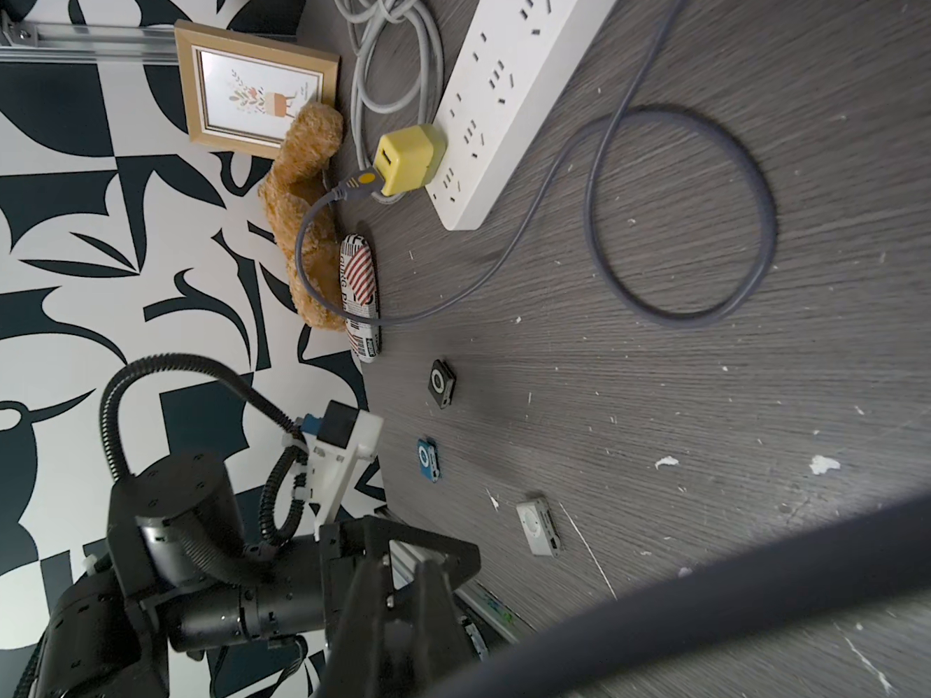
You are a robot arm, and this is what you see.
The breadth of the yellow plug is about 2.1 inches.
The picture puts the yellow plug at a depth of 13.1 inches.
